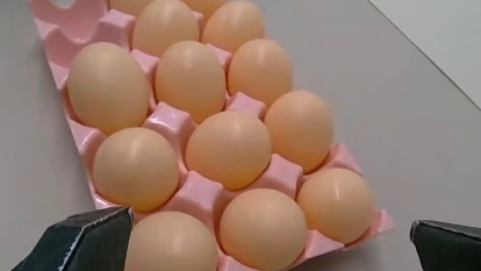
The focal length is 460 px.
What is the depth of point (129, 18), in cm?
28.2
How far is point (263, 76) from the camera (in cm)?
26.3
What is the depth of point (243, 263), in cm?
19.6
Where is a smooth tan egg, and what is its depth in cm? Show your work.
Position in the image: (106, 83)
Edge pixels: (69, 98), (144, 76)
Size in pixels = √((144 − 69)² + (98 − 76)²) = 78 px
Physical size ≈ 3.8 cm
Distance from the camera = focal length × physical size / size in pixels = 460 × 3.8 / 78 = 22.4 cm
